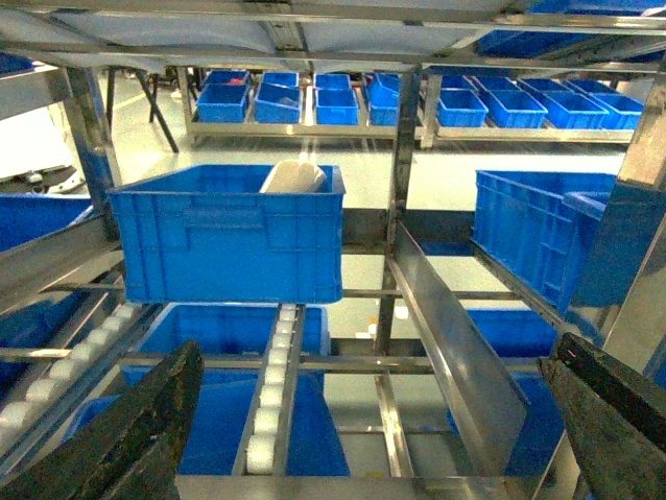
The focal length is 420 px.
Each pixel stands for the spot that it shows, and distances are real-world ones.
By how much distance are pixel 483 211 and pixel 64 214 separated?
95.4cm

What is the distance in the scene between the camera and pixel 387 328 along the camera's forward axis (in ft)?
3.696

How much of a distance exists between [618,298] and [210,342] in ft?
3.504

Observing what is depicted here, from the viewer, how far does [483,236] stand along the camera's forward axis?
2.995ft

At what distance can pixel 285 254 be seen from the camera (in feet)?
1.918

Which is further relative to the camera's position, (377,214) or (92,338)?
(377,214)

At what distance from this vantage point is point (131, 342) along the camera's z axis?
1.897ft

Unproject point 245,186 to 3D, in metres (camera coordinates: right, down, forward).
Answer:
(-0.193, -0.140, 0.945)

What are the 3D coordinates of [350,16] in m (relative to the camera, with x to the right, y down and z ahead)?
(0.015, -0.208, 0.380)

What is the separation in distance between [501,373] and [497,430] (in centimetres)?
5.3

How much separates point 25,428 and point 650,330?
0.490 meters

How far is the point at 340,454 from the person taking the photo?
2.254 feet

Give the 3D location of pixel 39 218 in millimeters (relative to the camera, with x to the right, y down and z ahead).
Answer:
(-683, -73, 995)

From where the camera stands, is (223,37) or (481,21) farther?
(223,37)

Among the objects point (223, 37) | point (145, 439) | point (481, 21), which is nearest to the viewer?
point (145, 439)

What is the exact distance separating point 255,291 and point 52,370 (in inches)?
9.90

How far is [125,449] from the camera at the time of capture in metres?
0.070

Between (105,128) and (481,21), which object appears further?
(105,128)

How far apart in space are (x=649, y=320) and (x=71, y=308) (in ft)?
3.475

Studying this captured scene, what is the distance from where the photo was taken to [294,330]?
57.3cm

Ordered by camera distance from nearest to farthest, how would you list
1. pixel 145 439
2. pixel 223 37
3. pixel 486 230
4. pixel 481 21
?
pixel 145 439
pixel 481 21
pixel 223 37
pixel 486 230

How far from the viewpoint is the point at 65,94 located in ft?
2.703

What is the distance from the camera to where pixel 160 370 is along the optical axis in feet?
0.284
